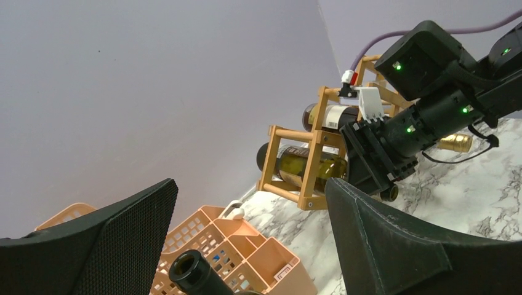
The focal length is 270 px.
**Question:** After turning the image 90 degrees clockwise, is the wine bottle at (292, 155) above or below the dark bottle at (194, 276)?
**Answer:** below

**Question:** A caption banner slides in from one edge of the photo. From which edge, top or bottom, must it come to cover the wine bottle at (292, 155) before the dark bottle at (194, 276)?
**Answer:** top

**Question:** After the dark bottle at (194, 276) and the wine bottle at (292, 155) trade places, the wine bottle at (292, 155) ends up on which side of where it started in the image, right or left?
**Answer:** left

